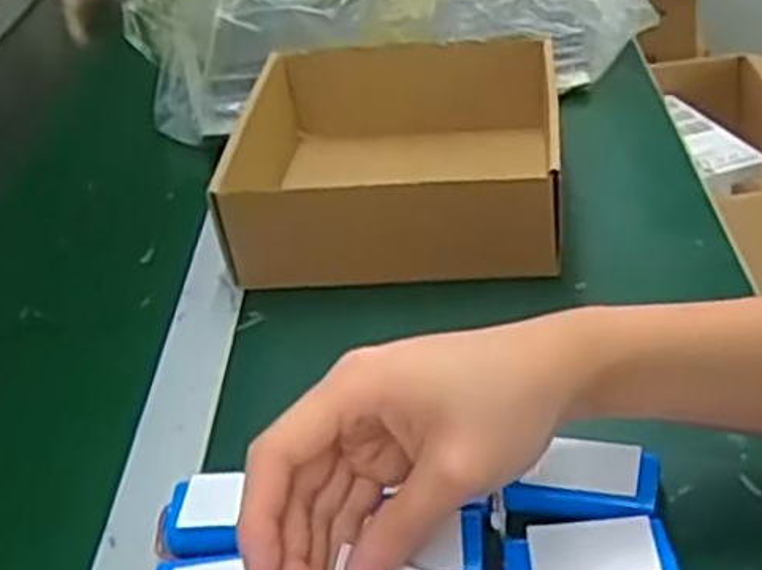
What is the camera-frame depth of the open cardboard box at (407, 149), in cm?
67.1
